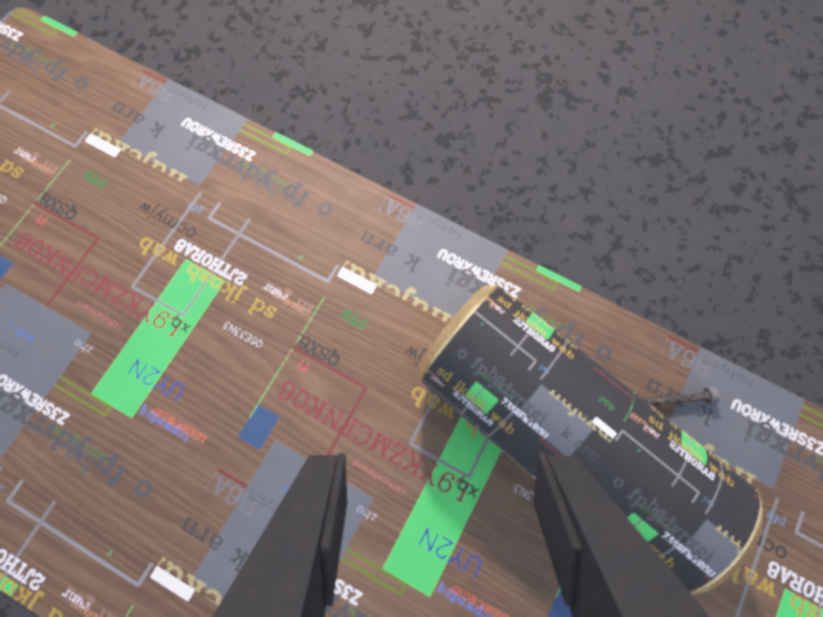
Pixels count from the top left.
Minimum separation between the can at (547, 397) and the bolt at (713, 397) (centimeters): 1.5
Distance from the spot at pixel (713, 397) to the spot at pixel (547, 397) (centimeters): 9.9
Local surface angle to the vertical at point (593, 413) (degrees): 85
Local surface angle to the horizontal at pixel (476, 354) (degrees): 18
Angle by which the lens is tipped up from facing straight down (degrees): 16
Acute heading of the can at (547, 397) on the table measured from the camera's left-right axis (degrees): 41
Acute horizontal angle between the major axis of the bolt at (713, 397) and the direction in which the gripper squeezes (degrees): 6
